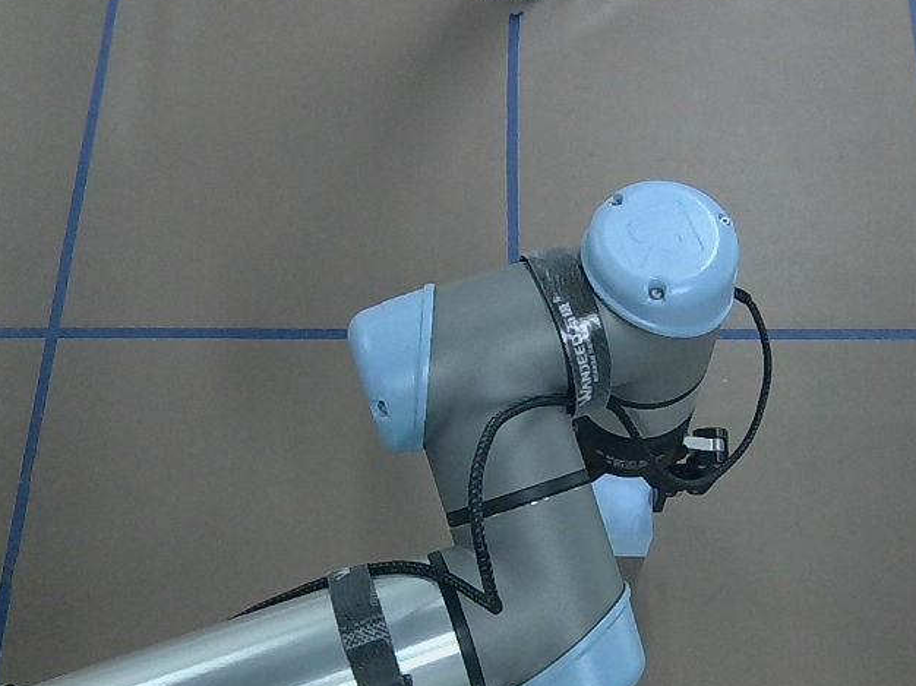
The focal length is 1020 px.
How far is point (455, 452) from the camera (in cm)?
49.3
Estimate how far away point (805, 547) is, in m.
0.83
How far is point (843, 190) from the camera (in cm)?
96.0
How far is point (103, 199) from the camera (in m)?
0.94
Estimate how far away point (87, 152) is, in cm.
96.1
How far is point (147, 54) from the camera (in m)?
0.99
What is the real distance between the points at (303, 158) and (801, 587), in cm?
59.8
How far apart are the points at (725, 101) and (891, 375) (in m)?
0.32
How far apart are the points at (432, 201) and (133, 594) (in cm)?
43.1
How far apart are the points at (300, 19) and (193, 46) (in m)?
0.11
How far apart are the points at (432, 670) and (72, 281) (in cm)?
62.1
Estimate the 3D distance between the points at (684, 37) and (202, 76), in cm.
47.4
